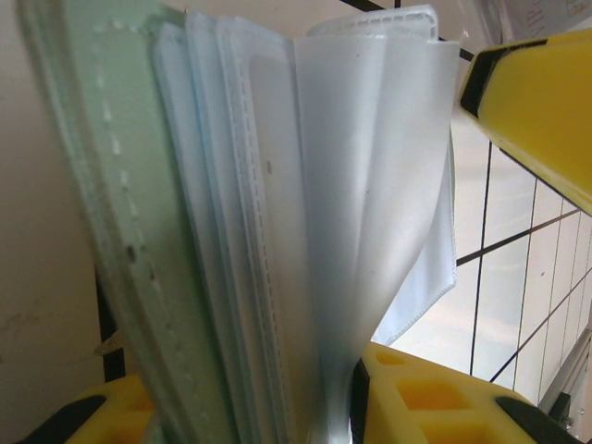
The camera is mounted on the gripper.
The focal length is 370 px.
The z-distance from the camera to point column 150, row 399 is 6 centimeters.
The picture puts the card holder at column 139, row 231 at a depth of 6 centimeters.
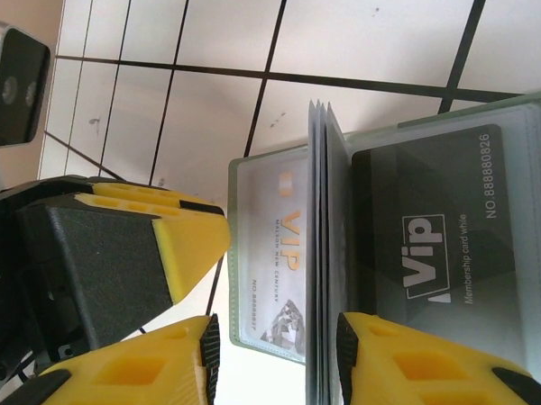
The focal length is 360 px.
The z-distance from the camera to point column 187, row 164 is 25 centimeters.
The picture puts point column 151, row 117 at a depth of 28 centimeters.
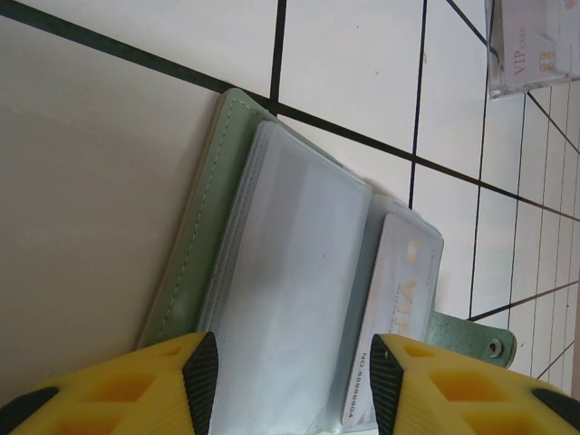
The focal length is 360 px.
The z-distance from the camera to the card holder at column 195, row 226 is 10 centimeters.
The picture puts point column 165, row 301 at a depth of 10 centimeters.
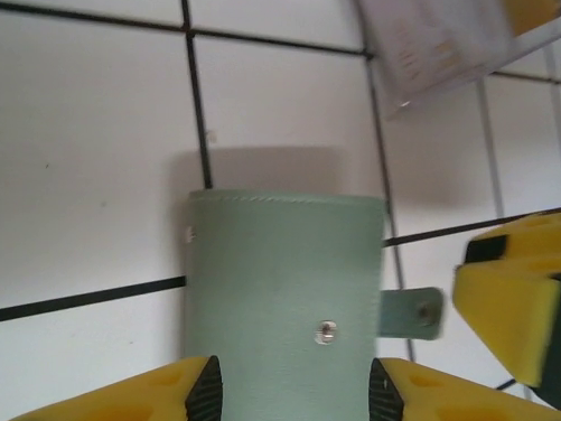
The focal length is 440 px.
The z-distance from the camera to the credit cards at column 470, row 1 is 21 centimeters.
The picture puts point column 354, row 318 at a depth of 17 centimeters.
